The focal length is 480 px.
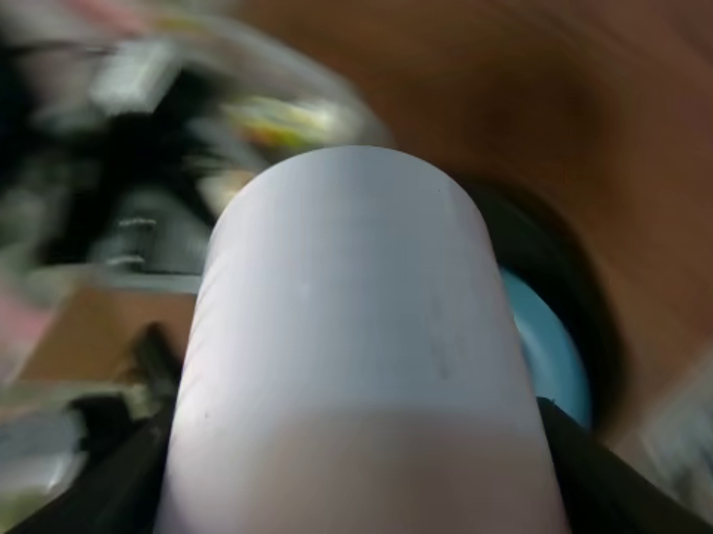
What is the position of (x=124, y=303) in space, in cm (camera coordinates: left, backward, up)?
(38.1, -79.6, -6.0)

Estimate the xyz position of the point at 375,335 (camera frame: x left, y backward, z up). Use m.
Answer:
(-0.003, -0.076, -0.011)

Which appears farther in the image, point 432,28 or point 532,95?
point 432,28

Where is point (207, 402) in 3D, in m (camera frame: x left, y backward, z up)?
(0.024, -0.078, -0.022)

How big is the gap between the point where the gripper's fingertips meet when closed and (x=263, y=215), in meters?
0.049

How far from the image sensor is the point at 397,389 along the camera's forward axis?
71mm

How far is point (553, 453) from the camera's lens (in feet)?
0.279

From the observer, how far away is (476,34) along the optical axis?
492mm

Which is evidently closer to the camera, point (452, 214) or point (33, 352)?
point (452, 214)

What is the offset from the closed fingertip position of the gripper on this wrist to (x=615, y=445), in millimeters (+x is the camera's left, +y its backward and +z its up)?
(-190, -256, -98)

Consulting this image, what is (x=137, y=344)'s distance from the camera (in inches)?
29.27

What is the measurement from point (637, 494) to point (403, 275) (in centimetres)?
4.6

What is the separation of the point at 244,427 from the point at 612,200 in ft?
1.283

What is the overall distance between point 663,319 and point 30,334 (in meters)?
1.134

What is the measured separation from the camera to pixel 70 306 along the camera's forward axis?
2.967ft

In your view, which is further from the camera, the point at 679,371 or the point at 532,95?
the point at 532,95

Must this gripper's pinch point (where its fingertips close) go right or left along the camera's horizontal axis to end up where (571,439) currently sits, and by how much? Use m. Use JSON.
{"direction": "right", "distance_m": 0.035}

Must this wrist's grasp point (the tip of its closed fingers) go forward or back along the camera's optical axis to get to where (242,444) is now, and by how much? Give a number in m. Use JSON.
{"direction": "back", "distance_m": 0.025}

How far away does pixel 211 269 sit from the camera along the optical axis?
0.328 ft

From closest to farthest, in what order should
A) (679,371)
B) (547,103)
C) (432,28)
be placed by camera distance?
(679,371) → (547,103) → (432,28)

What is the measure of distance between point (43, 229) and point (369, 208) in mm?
213

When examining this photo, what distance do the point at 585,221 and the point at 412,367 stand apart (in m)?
0.369

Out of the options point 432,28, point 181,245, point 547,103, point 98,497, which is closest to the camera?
point 98,497

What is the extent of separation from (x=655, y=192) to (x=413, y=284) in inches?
14.39

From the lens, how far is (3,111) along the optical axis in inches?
9.73

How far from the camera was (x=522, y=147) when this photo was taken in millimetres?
436

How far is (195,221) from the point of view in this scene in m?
0.238
